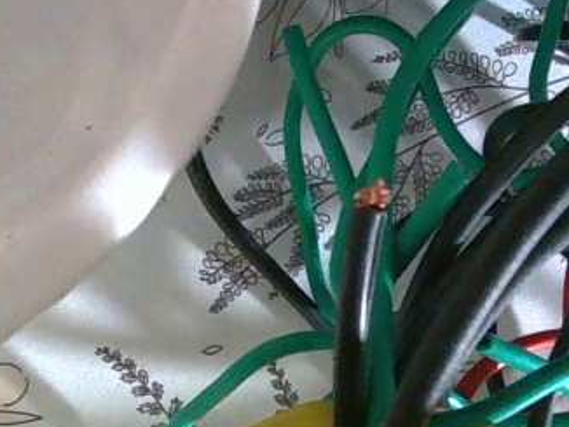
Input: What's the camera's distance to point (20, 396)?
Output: around 0.12 metres
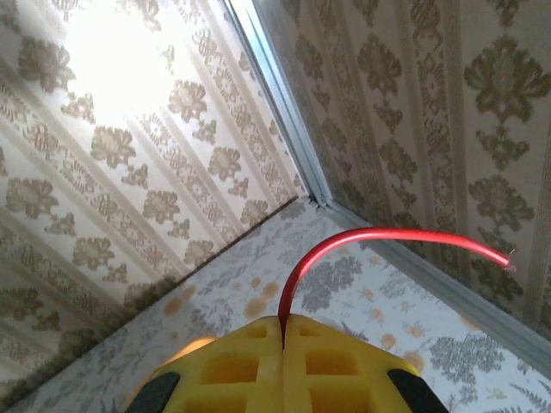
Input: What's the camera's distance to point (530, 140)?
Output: around 0.27 metres
